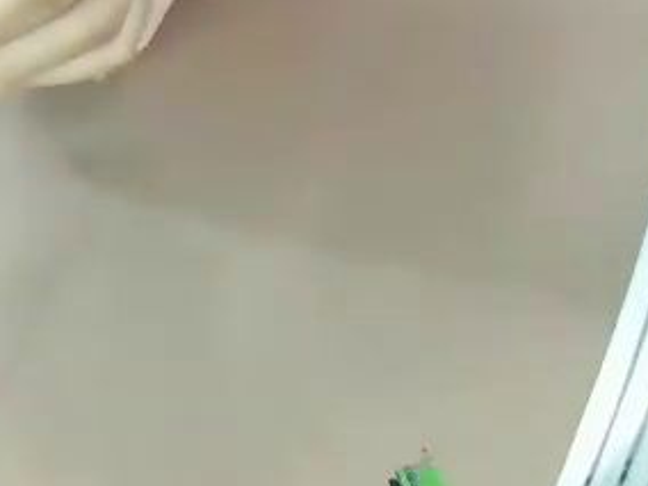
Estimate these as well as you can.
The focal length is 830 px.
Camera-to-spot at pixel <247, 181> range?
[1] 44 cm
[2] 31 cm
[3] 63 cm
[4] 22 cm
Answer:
[3] 63 cm
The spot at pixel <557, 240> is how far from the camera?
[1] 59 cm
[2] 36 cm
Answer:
[1] 59 cm
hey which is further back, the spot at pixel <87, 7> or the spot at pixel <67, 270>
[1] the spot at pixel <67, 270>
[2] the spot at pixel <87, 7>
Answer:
[1] the spot at pixel <67, 270>
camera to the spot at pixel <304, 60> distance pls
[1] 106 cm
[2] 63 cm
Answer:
[2] 63 cm
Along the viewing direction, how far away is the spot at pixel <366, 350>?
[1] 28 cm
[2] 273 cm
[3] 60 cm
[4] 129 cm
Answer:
[3] 60 cm
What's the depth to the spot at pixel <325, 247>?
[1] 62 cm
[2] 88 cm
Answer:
[1] 62 cm
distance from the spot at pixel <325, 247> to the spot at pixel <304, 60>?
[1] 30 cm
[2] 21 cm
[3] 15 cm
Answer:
[3] 15 cm
